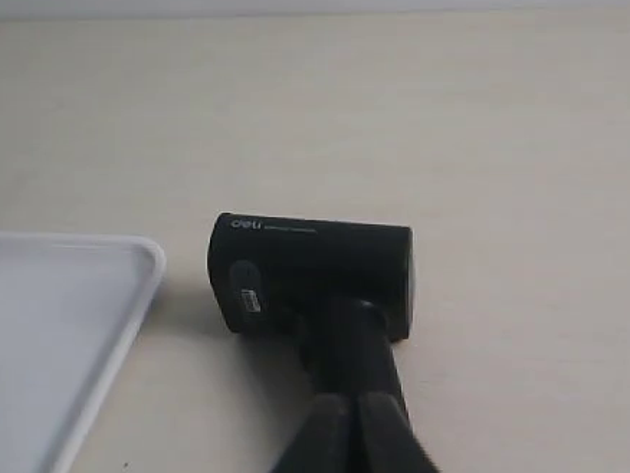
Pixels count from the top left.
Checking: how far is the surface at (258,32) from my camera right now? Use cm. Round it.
Roughly 64 centimetres from the viewpoint.
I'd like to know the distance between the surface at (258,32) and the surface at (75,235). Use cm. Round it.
28 centimetres
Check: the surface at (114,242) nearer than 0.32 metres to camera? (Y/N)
N
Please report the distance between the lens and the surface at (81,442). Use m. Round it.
Around 0.34 metres.
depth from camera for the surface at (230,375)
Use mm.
The depth is 356 millimetres.
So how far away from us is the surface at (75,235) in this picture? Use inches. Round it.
Roughly 18 inches.
